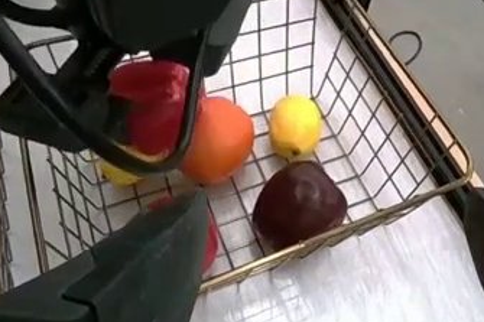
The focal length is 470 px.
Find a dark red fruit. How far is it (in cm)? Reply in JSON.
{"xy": [298, 204], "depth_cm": 36.5}
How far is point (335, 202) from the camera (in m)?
0.371
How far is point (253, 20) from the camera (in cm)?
57.0
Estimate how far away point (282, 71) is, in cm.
53.0
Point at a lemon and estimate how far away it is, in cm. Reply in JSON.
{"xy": [295, 127], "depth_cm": 43.4}
